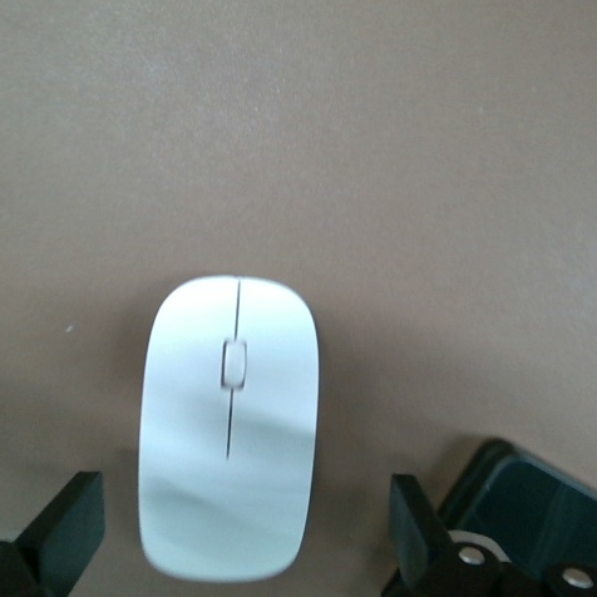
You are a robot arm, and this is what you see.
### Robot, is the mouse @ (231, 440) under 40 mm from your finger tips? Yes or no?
yes

